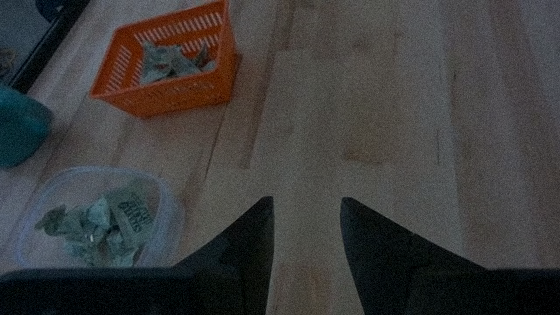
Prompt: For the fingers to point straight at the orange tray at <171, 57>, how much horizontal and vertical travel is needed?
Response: 14.6 cm left / 5.6 cm up.

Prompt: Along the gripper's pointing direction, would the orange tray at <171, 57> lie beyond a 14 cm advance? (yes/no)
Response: Yes.

